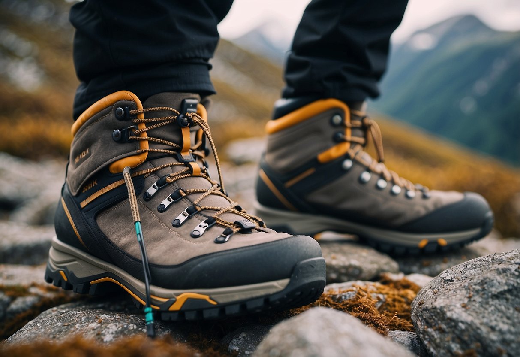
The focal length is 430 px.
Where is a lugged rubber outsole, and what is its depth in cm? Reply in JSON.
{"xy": [186, 300], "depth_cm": 43.8}
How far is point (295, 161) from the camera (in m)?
0.689
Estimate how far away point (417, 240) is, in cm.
67.4
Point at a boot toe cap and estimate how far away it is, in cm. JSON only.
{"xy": [239, 264], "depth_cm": 43.3}
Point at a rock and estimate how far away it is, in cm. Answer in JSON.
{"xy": [91, 323], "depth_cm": 47.0}
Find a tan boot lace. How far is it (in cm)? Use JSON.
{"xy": [194, 167], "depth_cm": 51.8}
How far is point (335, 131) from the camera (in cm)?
67.4
